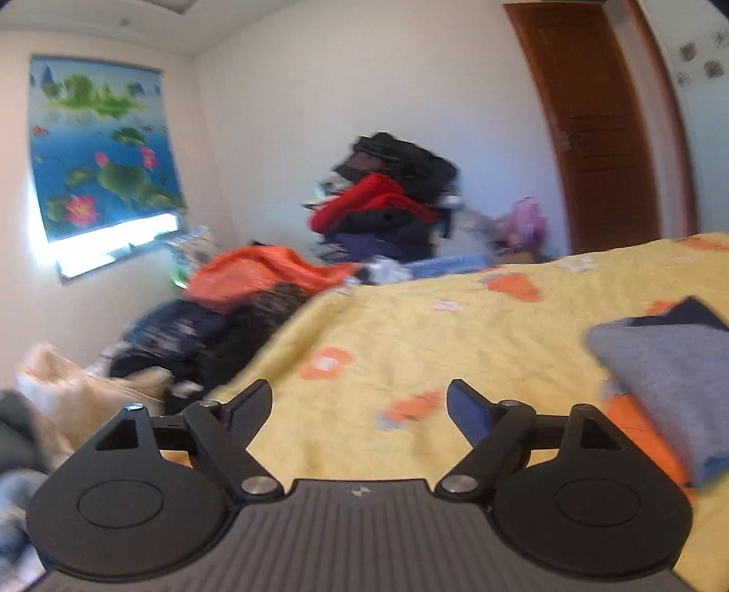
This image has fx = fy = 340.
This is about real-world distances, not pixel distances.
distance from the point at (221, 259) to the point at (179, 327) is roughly 302mm
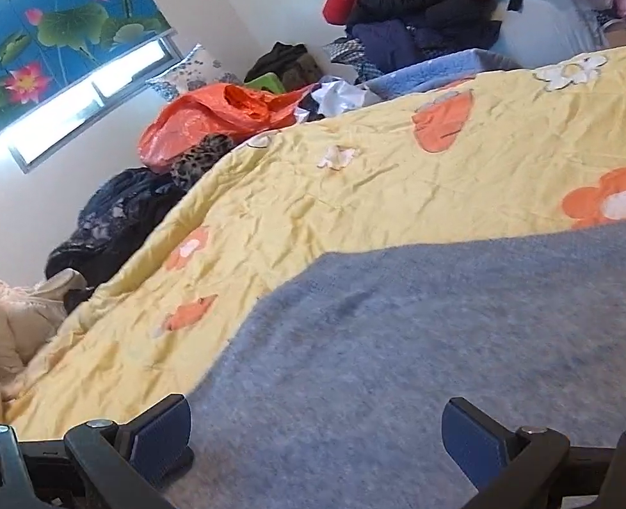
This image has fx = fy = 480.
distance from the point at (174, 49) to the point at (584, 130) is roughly 2607mm
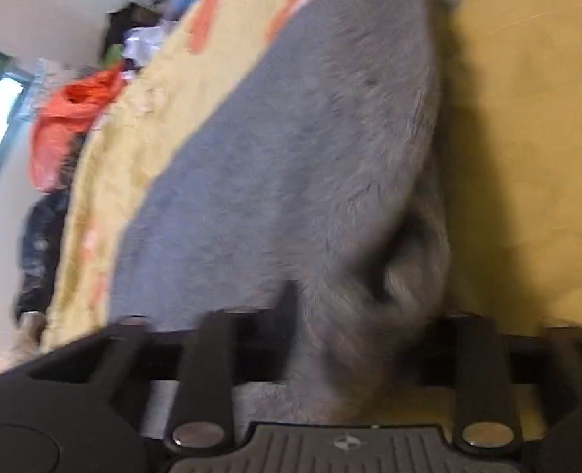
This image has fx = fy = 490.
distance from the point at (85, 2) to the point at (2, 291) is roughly 1813mm
